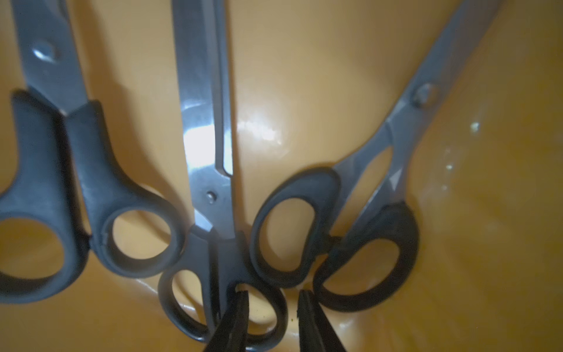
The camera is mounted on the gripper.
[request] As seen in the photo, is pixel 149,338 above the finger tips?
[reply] No.
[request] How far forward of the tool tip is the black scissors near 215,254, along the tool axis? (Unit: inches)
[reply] About 0.2 inches.
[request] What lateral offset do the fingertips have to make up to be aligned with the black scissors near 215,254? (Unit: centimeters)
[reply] 2.8 centimeters to the left.
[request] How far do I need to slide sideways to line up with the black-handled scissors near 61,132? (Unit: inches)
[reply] 2.8 inches to the left.
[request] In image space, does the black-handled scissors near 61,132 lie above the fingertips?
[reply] Yes.
